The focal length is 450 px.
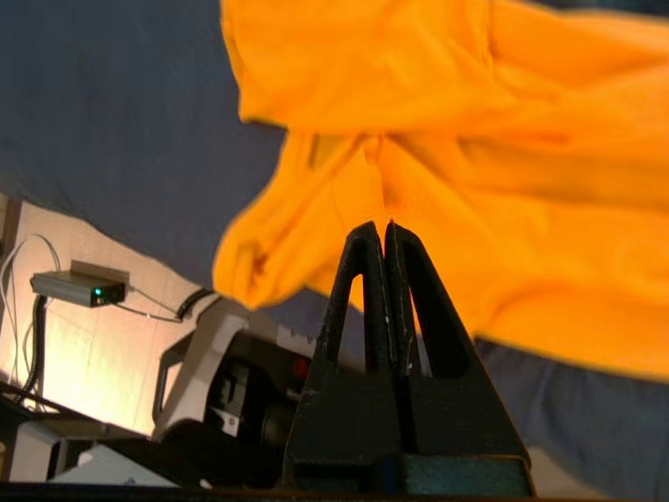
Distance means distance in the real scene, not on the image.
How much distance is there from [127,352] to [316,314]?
1292 millimetres

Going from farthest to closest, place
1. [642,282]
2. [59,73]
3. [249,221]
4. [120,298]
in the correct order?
[120,298] → [59,73] → [249,221] → [642,282]

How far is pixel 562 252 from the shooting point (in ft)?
0.837

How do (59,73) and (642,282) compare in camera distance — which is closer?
(642,282)

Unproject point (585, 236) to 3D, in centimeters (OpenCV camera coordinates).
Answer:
(14.2, -0.8, 25.1)

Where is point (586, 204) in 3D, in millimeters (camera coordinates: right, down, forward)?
(144, -26, 253)

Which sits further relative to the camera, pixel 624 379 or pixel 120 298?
pixel 120 298

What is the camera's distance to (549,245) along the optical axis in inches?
10.16

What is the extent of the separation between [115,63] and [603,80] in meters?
0.379

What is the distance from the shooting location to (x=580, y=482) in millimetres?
267

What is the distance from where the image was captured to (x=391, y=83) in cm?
27.6

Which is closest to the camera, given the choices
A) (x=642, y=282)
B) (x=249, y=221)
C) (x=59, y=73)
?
(x=642, y=282)

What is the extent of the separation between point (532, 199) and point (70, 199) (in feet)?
1.308

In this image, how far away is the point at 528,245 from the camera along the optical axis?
0.263 m

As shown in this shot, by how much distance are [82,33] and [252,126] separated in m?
0.212

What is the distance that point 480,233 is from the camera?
0.896 ft

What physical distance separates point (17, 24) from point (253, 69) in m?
0.306

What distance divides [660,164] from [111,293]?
150.9cm

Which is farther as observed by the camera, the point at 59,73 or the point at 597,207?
the point at 59,73

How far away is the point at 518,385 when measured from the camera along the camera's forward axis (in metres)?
0.279

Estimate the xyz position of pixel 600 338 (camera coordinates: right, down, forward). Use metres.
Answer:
(0.154, 0.051, 0.256)

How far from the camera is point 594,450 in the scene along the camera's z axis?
262 mm

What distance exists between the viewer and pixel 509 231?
268 mm
